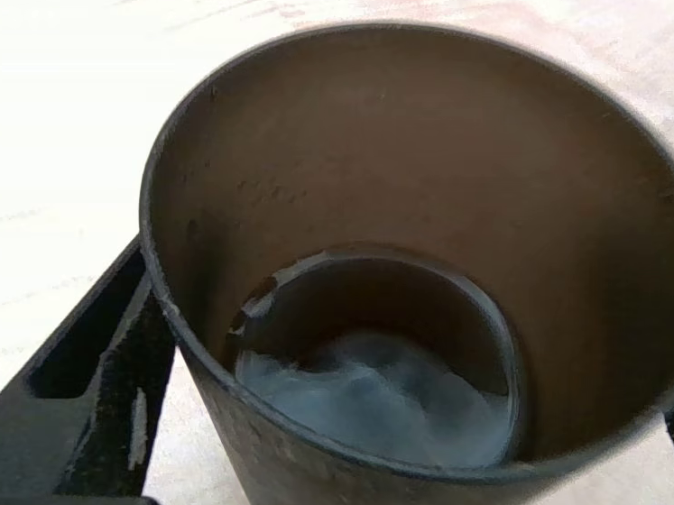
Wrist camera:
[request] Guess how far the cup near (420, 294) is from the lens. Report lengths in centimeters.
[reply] 12.6 cm
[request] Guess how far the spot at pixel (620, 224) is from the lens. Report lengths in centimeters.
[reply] 8.8 cm
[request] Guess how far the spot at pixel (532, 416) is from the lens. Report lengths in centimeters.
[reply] 10.6 cm
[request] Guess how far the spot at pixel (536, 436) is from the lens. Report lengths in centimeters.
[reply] 10.2 cm
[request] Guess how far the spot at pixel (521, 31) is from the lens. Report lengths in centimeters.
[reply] 33.9 cm
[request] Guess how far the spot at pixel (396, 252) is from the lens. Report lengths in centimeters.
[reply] 12.5 cm
